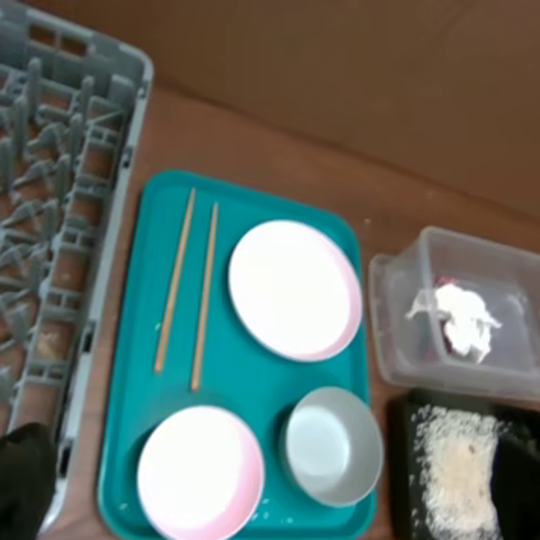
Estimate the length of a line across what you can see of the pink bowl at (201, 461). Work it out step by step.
True span ~ 11.8 cm
Opposite edges: (137, 476), (263, 476)
Apparent span = 263 - 137 = 126 px
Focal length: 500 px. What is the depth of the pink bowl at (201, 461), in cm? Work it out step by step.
Distance = focal length * true span / apparent span = 500 * 11.8 / 126 = 46.8 cm
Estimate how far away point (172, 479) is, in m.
0.458
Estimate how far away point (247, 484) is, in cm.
47.4
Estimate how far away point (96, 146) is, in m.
0.574
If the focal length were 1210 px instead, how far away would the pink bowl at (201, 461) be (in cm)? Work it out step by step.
Distance = focal length * true span / apparent span = 1210 * 11.8 / 126 = 113.3 cm
